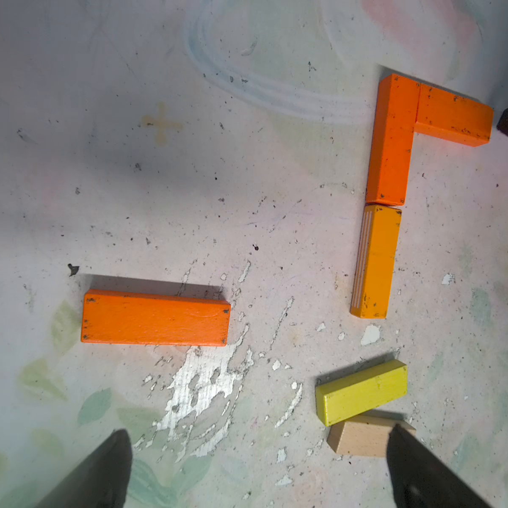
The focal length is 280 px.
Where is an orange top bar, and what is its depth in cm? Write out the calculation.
Position in the image: (398, 90)
Edge pixels: (372, 137), (412, 142)
Size in the image = √((412 - 372)² + (142 - 137)²) = 40 px
True size ≈ 3.2 cm
Distance from the camera = focal length × true size / size in the image = 280 × 3.2 / 40 = 22.4 cm
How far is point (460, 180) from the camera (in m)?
0.268
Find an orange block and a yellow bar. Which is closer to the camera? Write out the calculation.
Orange block: pixel (125, 318), depth ≈ 17.5 cm
Yellow bar: pixel (373, 387), depth ≈ 25.1 cm
Compare the depths: 17.5 < 25.1
Closer to the camera: orange block
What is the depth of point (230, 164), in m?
0.197
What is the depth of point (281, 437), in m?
0.241
